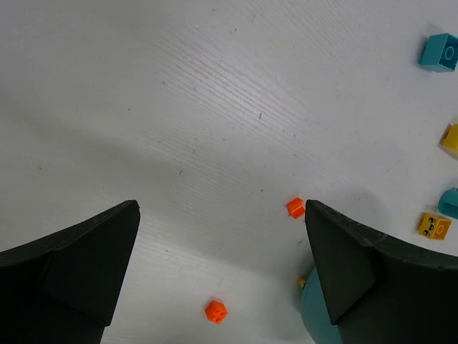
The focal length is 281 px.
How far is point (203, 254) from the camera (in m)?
0.275
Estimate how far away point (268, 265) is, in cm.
31.1
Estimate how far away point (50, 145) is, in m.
0.200
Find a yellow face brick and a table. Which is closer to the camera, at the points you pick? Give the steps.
Yellow face brick: at (434, 226), depth ~ 38.0 cm
Table: at (179, 93), depth ~ 22.4 cm
Comparison: 22.4 < 38.0
Closer to the camera: table
